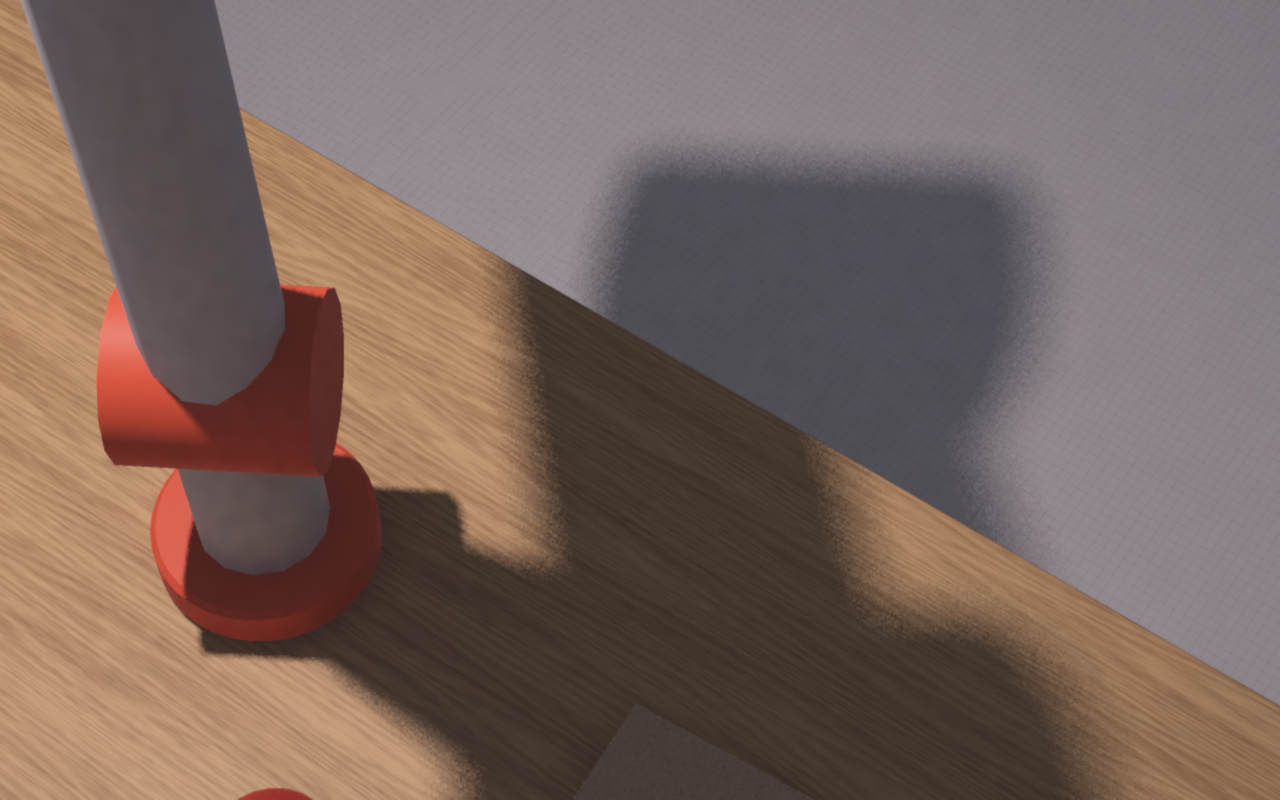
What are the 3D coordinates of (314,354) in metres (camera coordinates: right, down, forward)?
(-0.178, -0.025, 1.243)

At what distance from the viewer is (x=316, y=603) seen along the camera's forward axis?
138.7 cm

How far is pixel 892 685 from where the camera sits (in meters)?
1.390

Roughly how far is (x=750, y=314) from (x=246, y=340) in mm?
1187

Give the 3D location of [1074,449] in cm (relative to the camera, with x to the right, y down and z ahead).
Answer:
(43.0, 4.9, 225.4)

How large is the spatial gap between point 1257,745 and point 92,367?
2.586 feet

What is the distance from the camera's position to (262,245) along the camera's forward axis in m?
1.175

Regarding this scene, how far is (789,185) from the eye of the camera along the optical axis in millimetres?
2442

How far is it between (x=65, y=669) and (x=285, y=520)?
17.5cm

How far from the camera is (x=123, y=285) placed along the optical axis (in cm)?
116.6

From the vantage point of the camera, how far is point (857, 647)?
140.5 cm

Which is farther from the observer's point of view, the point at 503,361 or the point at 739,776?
the point at 503,361

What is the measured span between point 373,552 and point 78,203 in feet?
1.231

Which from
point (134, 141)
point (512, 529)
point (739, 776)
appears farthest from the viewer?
point (512, 529)

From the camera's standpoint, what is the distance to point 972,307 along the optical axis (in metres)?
2.351

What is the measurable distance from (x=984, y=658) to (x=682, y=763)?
205 millimetres

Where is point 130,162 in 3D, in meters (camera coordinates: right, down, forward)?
(-0.238, -0.111, 1.065)

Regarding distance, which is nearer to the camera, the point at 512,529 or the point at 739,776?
the point at 739,776

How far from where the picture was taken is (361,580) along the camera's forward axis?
1.414m

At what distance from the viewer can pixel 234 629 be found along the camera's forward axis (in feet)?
4.574

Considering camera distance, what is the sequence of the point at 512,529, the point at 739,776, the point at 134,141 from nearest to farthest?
1. the point at 134,141
2. the point at 739,776
3. the point at 512,529

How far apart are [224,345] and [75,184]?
0.469 meters

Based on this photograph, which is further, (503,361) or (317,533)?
(503,361)
